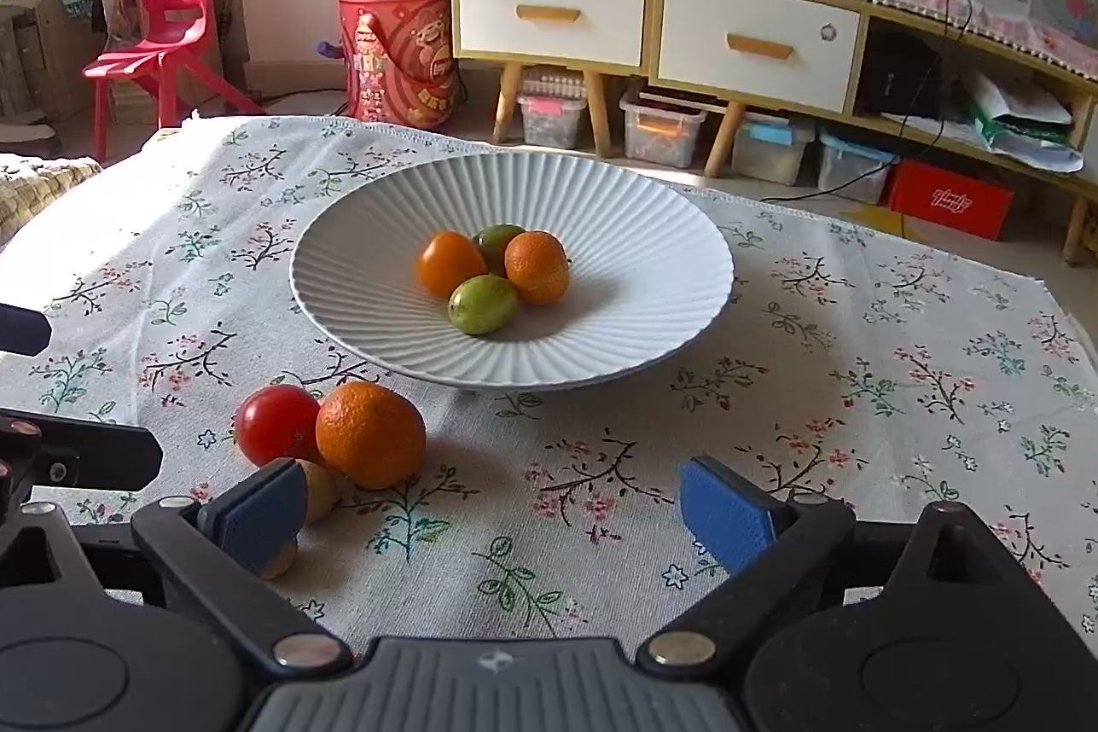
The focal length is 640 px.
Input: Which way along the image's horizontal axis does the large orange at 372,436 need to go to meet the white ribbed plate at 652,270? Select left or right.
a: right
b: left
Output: a
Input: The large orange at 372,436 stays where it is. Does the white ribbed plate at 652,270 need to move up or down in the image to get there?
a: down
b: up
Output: a
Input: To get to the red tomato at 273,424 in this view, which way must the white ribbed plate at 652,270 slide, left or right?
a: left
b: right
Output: a
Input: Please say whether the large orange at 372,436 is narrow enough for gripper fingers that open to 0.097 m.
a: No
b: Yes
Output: b
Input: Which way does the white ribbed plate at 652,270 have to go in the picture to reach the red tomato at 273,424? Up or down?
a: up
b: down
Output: b
